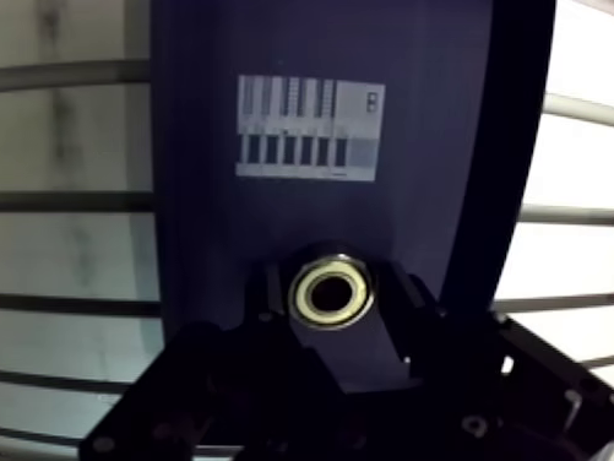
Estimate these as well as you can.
> Depth ordering question: the bearing seen at x=330, y=293 in front of the barred label seen at x=310, y=126 relative to the camera?
[a] No
[b] Yes
a
> Camera-wise, the spot at x=507, y=341 or the spot at x=429, y=254, which is closer?
[a] the spot at x=507, y=341
[b] the spot at x=429, y=254
a
> Tell me the distance between the camera and the spot at x=215, y=86.
[a] 74 mm
[b] 37 mm
[c] 149 mm
c
> Depth estimate for the spot at x=444, y=79, please.
[a] 230 mm
[b] 158 mm
b
> Could you estimate how far the spot at x=331, y=125 is from the camera?
[a] 161 mm
[b] 680 mm
[c] 331 mm
a
